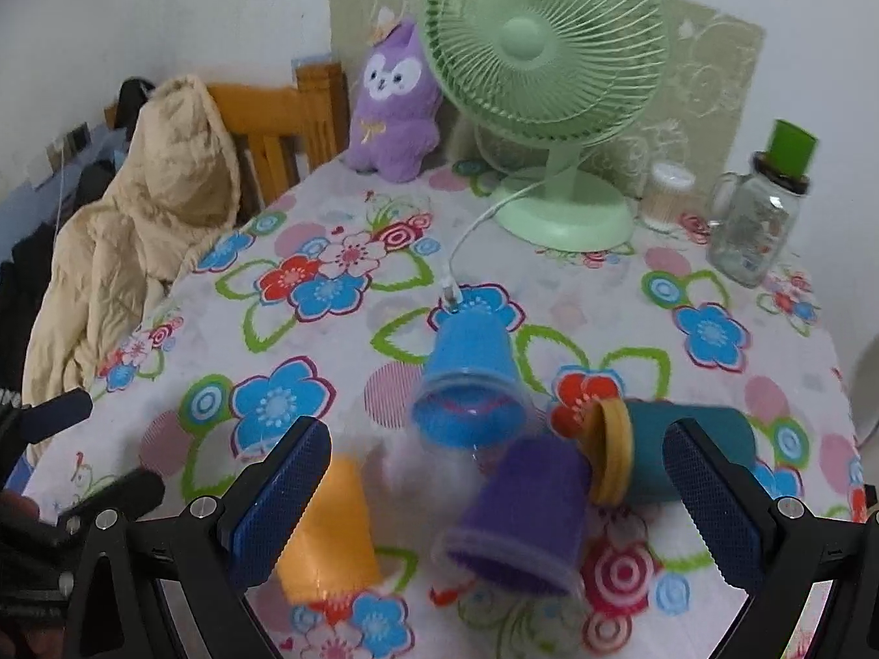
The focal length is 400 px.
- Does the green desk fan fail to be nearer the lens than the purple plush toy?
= no
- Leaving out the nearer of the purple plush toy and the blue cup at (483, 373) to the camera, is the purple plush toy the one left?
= yes
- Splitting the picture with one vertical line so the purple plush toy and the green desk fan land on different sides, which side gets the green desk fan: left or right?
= right
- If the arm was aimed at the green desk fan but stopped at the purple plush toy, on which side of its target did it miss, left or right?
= left
